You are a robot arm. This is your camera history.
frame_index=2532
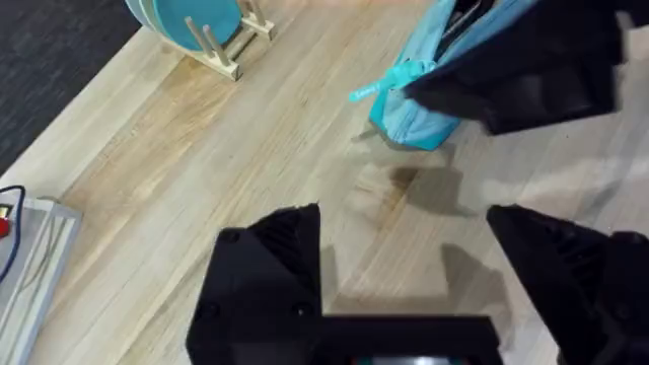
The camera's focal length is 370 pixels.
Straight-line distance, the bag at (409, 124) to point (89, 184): 35.5 cm.
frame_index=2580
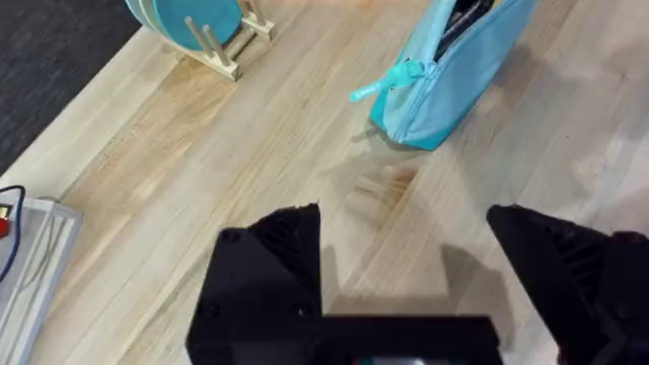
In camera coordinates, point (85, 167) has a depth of 42.5 cm.
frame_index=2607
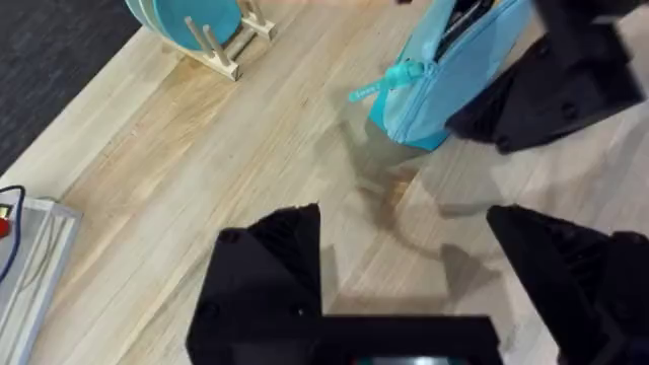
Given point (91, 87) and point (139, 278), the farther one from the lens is point (91, 87).
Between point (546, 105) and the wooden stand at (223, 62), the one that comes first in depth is point (546, 105).
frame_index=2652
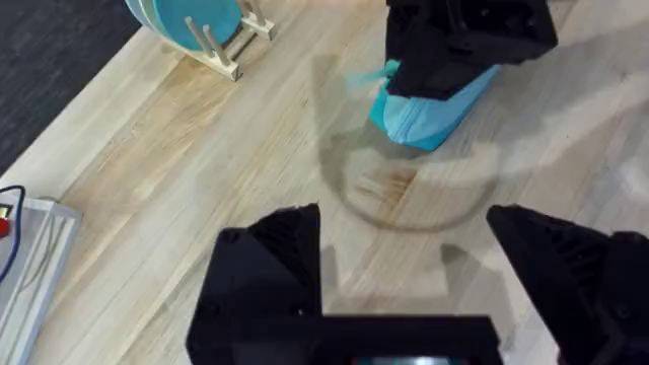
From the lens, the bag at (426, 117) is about 32.6 cm away.
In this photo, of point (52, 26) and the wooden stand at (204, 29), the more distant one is point (52, 26).
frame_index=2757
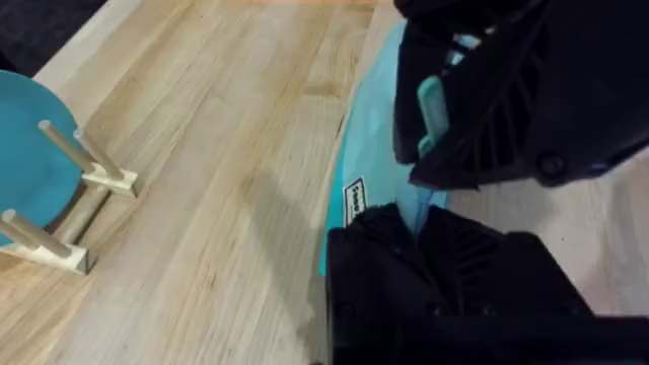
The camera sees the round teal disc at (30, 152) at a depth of 25.5 cm.
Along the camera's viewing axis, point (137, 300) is 25.7 cm out.
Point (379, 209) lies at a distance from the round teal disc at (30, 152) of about 24.8 cm.
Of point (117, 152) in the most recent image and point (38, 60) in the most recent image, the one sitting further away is point (38, 60) in the most recent image.
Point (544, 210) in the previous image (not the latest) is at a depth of 33.8 cm.
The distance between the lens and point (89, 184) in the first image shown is 41.7 cm.
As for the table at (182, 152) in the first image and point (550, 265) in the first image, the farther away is the table at (182, 152) in the first image.
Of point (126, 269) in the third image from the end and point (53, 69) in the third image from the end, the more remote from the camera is point (53, 69) in the third image from the end.
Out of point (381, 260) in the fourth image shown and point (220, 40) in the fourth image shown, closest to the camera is point (381, 260) in the fourth image shown.
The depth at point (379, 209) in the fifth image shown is 15.6 cm.
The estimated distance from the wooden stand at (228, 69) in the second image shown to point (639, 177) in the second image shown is 42.5 cm.
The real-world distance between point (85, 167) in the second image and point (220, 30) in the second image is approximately 22.3 cm.
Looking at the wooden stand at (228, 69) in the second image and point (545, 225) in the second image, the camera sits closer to point (545, 225) in the second image.
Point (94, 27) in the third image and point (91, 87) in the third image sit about 161.5 cm from each other.
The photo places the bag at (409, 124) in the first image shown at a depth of 33.3 cm.
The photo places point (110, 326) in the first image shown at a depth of 35.9 cm.
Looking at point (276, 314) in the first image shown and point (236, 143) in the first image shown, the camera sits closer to point (276, 314) in the first image shown.
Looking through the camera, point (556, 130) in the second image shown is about 36.3 cm away.
